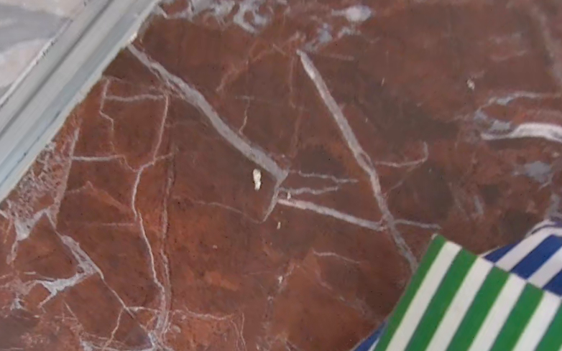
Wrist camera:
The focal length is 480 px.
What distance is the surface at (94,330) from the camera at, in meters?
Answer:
about 0.216 meters
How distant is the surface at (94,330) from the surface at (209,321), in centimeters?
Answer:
about 5.5 centimeters
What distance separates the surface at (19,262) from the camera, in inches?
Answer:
about 9.0 inches
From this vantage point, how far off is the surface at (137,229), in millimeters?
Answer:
about 228 millimeters
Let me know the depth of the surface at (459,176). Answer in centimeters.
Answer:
about 22.0 centimeters
